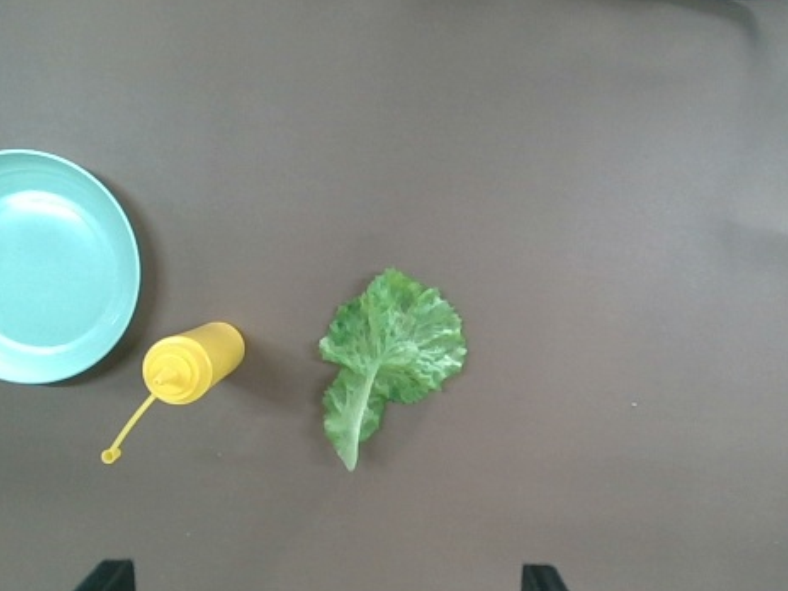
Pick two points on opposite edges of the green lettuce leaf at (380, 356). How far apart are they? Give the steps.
True span ~ 14.3 cm
Edge pixels: (323, 410), (442, 299)
Apparent span = sqrt((442 - 323)**2 + (410 - 299)**2) = 163 px
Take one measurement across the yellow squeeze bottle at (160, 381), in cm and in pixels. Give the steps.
True span ~ 3.8 cm
Edge pixels: (144, 359), (178, 404)
Apparent span = sqrt((178 - 144)**2 + (404 - 359)**2) = 56 px
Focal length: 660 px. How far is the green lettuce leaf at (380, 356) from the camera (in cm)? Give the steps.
Depth = focal length * true span / apparent span = 660 * 14.3 / 163 = 57.9 cm
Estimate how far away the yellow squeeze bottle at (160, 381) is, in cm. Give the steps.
Depth = focal length * true span / apparent span = 660 * 3.8 / 56 = 44.8 cm
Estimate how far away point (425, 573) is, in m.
0.61
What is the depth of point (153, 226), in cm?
57.9
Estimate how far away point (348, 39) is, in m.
0.56
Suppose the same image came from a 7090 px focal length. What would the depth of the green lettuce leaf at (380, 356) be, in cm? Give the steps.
Depth = focal length * true span / apparent span = 7090 * 14.3 / 163 = 622.0 cm
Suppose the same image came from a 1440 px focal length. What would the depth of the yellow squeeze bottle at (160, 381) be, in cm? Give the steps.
Depth = focal length * true span / apparent span = 1440 * 3.8 / 56 = 97.7 cm
